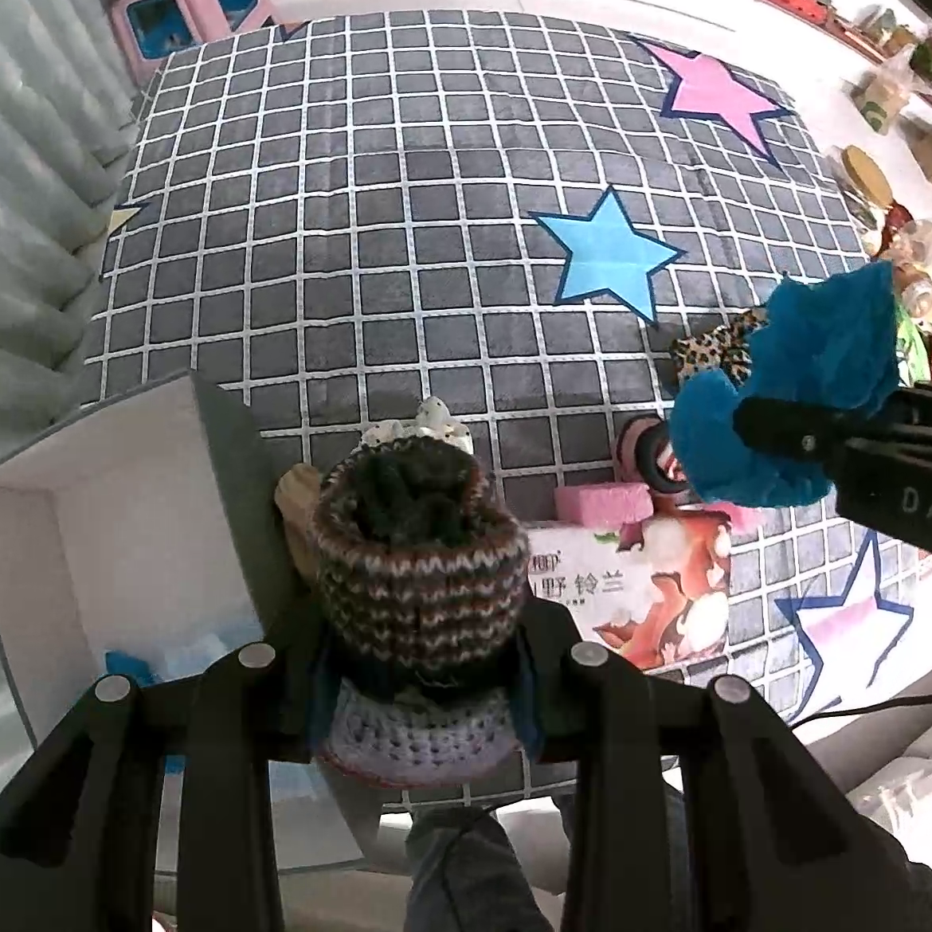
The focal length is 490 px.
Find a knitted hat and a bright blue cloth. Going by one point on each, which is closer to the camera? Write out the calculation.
Knitted hat: at (421, 559), depth ≈ 7.1 cm
Bright blue cloth: at (824, 347), depth ≈ 11.9 cm
Depths: 7.1 < 11.9
Answer: knitted hat
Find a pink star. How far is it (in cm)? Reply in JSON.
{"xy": [704, 88], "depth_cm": 38.4}
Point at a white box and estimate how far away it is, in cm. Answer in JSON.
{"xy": [129, 530], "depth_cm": 30.2}
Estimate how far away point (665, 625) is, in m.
0.240
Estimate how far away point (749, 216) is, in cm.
35.7
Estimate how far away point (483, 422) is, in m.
0.323
